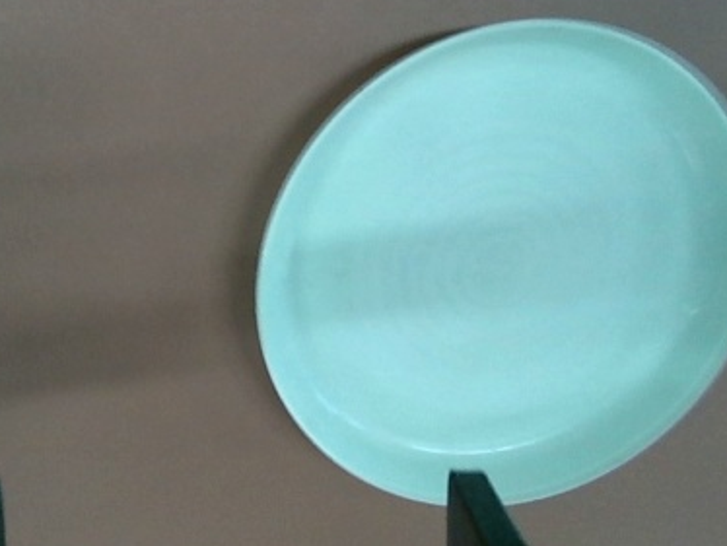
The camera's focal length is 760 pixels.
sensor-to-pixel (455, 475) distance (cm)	15.2
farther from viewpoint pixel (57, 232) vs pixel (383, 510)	pixel (383, 510)
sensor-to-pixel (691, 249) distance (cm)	30.1
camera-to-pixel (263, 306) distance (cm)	25.8
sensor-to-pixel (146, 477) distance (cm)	28.8
